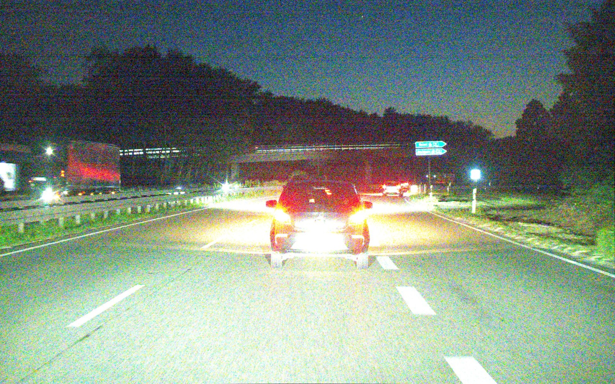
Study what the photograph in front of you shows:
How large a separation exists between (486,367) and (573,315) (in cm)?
374

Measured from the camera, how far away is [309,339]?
10.4 m

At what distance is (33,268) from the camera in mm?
17712

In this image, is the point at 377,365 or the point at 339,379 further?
the point at 377,365

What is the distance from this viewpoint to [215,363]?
897 centimetres

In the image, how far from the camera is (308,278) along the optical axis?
16599 millimetres

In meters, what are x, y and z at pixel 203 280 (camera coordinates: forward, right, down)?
(15.93, -1.48, 1.34)

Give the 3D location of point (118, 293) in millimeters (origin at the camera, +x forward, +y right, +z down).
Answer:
(14040, -2399, 1346)

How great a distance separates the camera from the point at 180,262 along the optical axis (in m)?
19.2

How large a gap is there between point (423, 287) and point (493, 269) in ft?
11.2

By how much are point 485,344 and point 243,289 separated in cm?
540

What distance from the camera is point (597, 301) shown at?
13.7 m

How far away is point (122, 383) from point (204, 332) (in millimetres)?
2678

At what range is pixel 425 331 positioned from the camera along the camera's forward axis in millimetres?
11054

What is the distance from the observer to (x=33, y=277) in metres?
16.2

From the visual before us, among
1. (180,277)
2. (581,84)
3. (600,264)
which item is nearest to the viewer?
(180,277)

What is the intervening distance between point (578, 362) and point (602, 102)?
2073 centimetres

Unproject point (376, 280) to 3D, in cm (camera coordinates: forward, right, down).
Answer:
(1642, 106, 137)

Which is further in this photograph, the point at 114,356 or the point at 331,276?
the point at 331,276

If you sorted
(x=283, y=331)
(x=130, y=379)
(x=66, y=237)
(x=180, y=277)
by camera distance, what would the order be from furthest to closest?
(x=66, y=237), (x=180, y=277), (x=283, y=331), (x=130, y=379)

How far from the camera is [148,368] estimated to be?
8.76 meters

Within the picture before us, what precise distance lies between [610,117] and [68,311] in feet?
69.1

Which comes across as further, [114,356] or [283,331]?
[283,331]
